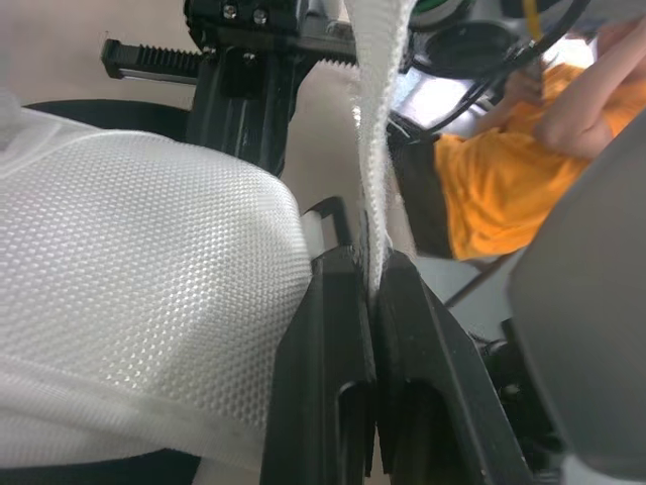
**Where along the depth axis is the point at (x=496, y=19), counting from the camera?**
about 0.241 m

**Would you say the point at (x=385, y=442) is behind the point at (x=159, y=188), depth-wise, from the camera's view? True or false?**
false

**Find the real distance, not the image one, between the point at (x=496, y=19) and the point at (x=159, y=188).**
about 0.239 m

